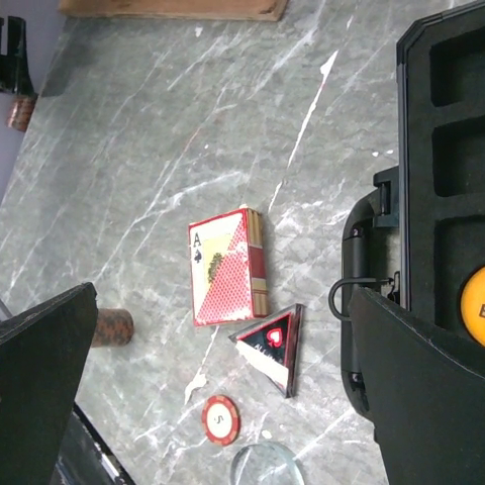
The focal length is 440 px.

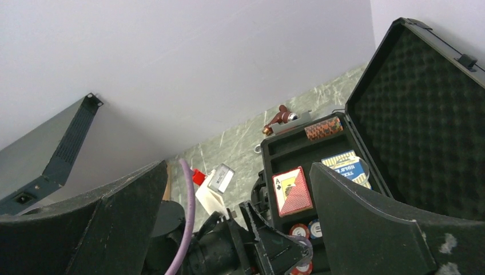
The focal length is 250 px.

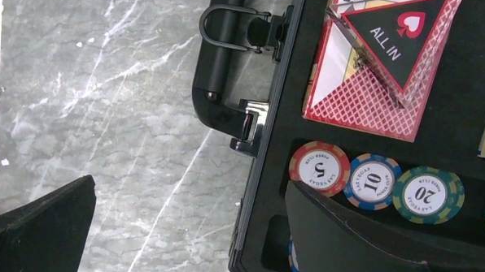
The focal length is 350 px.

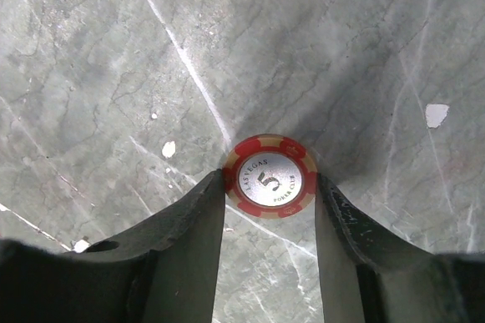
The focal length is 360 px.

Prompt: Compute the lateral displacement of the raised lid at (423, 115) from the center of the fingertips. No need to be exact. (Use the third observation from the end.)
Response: 11 inches to the right

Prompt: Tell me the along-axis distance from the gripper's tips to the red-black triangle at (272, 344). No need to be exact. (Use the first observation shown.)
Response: about 3 inches

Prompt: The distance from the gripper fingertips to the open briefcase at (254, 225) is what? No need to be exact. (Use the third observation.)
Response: about 4 inches

